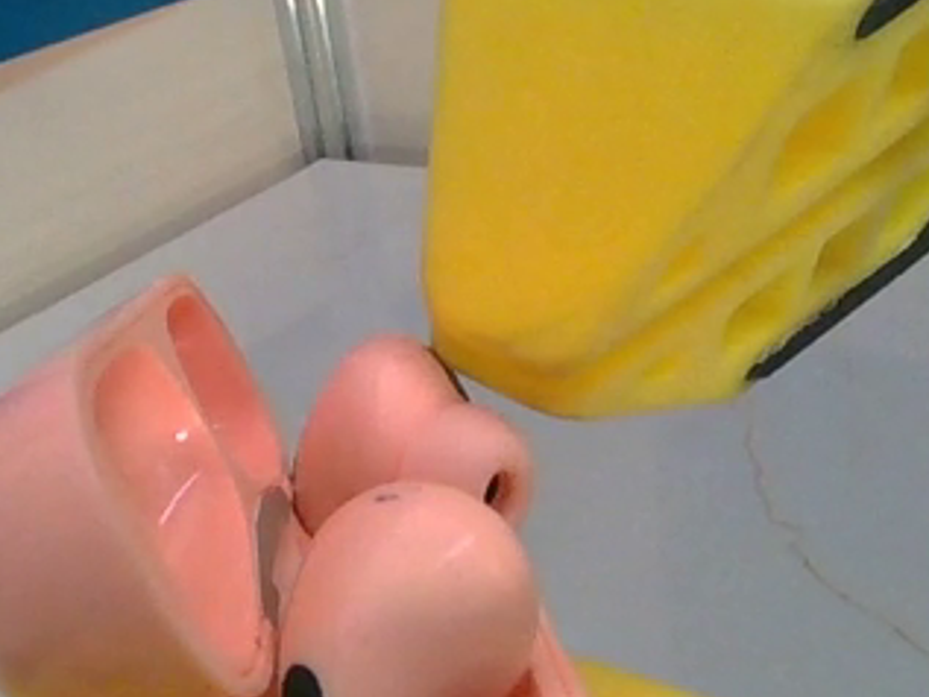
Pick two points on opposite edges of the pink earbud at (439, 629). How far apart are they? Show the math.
Physical span ~ 1.5 cm
Edges: (282, 629), (537, 629)
Span in pixels = 537 - 282 = 255 px
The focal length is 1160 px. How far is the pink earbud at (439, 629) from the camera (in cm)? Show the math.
Depth = focal length * physical span / span in pixels = 1160 * 1.5 / 255 = 6.8 cm
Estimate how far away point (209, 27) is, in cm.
76.2
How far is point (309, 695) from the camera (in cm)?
6.6
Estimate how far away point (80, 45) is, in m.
0.680
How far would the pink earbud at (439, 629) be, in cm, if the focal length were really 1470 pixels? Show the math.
Depth = focal length * physical span / span in pixels = 1470 * 1.5 / 255 = 8.6 cm
